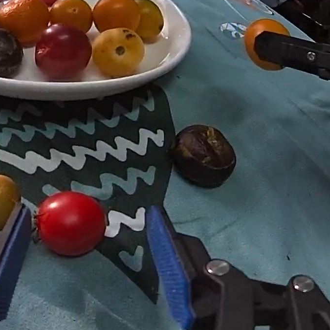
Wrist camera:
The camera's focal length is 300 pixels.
| distance from the plate at (166, 62) to the red tomato at (71, 223) | 0.14 m. |
| the red tomato at (71, 223) distance from lens | 0.12 m. |
| farther object (the plate at (166, 62) | the dark brown fruit at (202, 155)) | The plate. |
| camera depth of point (144, 293) | 0.14 m. |
